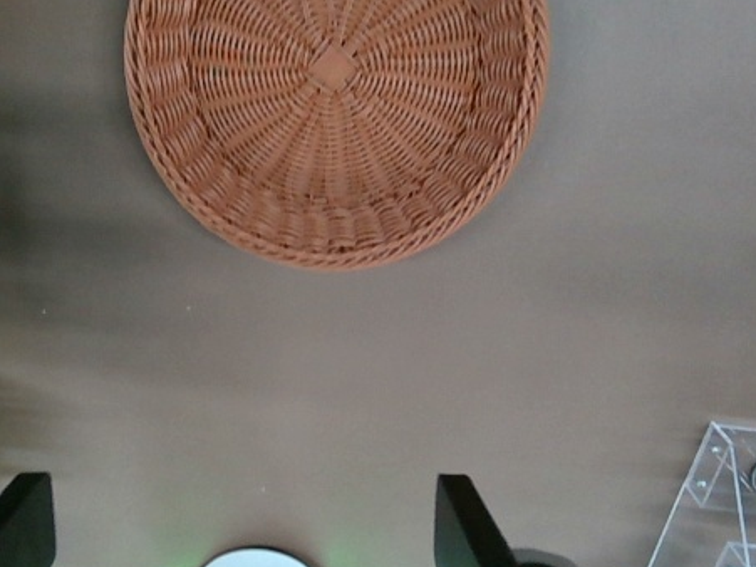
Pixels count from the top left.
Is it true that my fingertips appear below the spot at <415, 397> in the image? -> yes
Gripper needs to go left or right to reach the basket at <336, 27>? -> right
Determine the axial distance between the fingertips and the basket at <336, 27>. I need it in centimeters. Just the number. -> 35.1
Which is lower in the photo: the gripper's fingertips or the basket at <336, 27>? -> the gripper's fingertips
